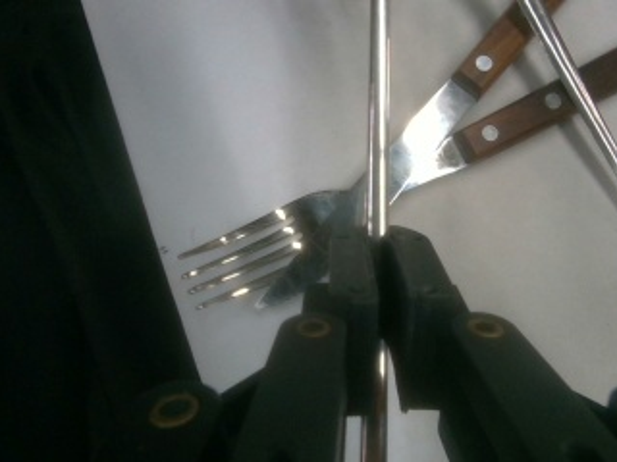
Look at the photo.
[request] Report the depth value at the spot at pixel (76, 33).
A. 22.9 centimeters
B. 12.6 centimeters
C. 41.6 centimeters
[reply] A. 22.9 centimeters
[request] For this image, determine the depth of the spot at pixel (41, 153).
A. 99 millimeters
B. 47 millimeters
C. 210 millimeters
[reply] C. 210 millimeters
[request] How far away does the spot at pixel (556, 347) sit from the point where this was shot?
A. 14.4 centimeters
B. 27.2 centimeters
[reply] A. 14.4 centimeters
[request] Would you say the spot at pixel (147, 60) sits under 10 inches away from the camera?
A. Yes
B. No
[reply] A. Yes
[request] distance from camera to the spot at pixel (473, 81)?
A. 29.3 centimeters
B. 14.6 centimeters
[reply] B. 14.6 centimeters
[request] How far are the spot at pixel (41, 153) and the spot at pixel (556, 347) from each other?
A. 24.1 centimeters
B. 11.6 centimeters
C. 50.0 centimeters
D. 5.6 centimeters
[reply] A. 24.1 centimeters
